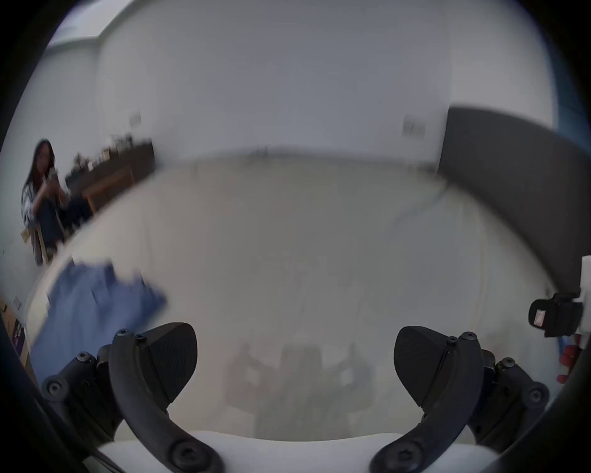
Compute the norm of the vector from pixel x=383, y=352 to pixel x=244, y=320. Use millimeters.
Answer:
Looks like 201 mm.
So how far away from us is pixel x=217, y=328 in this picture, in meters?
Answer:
0.221 m from the camera.
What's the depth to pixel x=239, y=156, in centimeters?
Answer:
112.1 cm or so.
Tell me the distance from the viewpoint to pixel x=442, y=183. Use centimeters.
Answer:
83.7 cm from the camera.
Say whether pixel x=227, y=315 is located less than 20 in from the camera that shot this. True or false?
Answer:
true
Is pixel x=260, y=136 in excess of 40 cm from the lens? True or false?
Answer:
true
